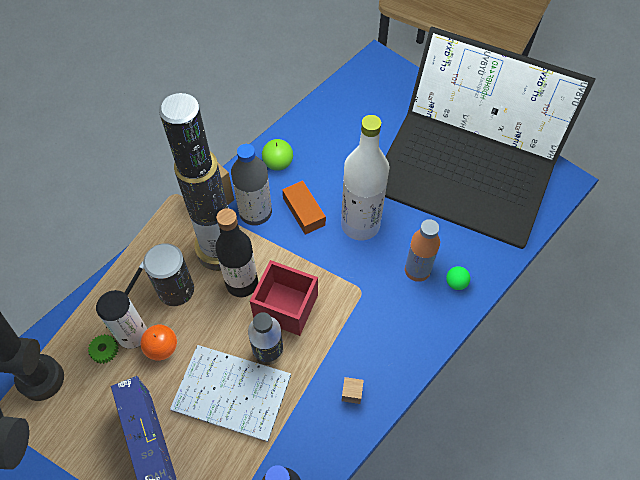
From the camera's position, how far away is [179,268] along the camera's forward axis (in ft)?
3.55

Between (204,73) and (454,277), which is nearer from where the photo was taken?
(454,277)

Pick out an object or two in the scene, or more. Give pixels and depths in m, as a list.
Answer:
- bottle [423,251]: 1.107 m
- ball [458,278]: 1.162 m

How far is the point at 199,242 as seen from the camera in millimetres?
1156

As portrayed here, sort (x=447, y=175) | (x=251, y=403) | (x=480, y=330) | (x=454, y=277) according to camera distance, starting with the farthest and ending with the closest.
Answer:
(x=480, y=330) → (x=447, y=175) → (x=454, y=277) → (x=251, y=403)

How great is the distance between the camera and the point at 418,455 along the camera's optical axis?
1.72m

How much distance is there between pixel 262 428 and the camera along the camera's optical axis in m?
1.06

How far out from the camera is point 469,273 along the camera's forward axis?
1.21m

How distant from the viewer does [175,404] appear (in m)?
1.08

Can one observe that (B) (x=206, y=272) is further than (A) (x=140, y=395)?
Yes

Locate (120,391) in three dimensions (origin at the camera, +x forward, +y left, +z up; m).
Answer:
(1.009, 0.308, -0.234)

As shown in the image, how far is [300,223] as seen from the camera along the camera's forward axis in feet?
4.08

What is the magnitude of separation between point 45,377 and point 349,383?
0.50m

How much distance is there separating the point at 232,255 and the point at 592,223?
1427 millimetres

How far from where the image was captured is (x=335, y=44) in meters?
2.45

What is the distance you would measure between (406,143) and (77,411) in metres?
0.80

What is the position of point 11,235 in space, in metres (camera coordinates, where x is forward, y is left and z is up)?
(2.045, 0.964, 0.014)

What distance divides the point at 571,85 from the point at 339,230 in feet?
1.66
